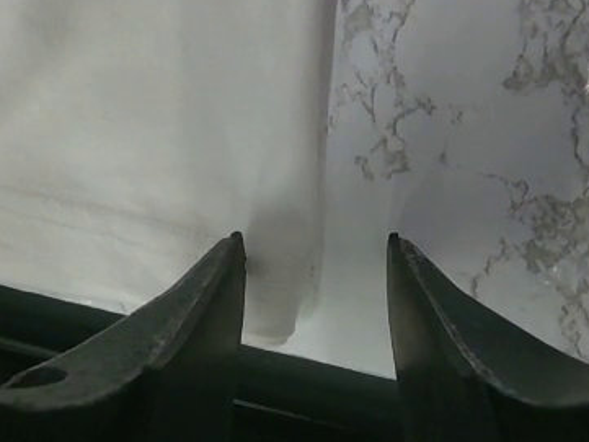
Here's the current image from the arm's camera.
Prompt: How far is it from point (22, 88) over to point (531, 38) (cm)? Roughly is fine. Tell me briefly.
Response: The estimated distance from point (531, 38) to point (22, 88) is 12cm.

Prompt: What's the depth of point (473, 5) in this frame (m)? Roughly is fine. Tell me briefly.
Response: In this image, the depth of point (473, 5) is roughly 0.12m.

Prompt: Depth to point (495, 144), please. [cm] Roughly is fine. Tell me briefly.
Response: Point (495, 144) is at a depth of 13cm.

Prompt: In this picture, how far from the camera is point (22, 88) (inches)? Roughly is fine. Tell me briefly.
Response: Along the camera's viewing axis, point (22, 88) is 6in out.

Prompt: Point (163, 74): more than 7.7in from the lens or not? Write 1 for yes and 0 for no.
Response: 0

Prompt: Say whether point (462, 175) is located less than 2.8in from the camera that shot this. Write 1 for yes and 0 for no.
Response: 0

